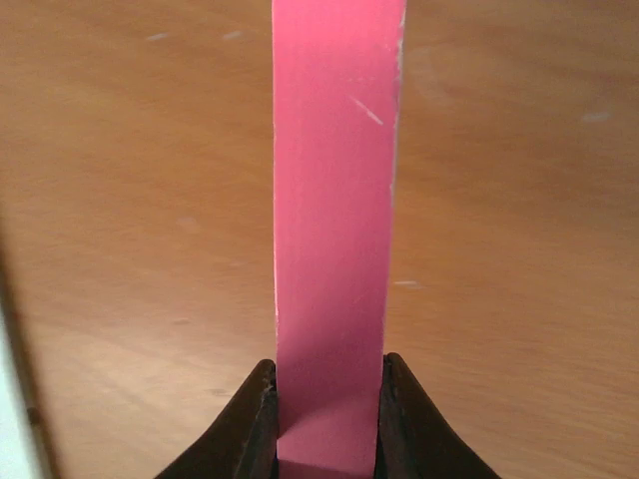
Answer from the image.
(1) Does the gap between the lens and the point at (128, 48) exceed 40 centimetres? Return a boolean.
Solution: False
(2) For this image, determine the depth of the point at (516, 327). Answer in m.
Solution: Close to 0.163 metres.
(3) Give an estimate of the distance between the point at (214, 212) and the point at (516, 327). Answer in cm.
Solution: Close to 14.0 centimetres.
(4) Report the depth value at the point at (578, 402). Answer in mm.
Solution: Roughly 162 millimetres from the viewpoint.
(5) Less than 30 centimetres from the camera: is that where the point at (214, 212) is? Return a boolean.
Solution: True
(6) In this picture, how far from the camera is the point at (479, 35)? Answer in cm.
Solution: Roughly 15.4 centimetres from the viewpoint.
